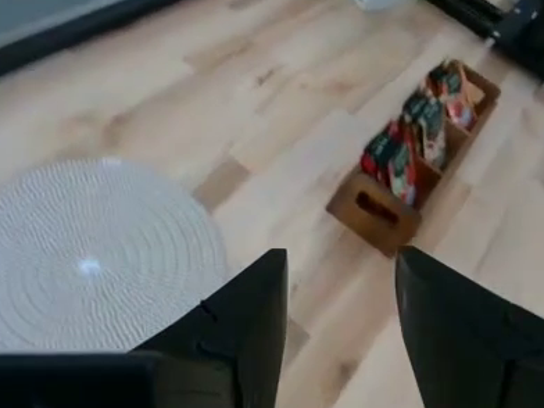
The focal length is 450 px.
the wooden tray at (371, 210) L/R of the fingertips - Right.
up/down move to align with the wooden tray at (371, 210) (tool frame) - Down: 98 millimetres.
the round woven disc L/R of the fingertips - Left.
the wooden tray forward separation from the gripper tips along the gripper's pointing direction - 277 millimetres.
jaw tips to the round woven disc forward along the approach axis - 197 millimetres.
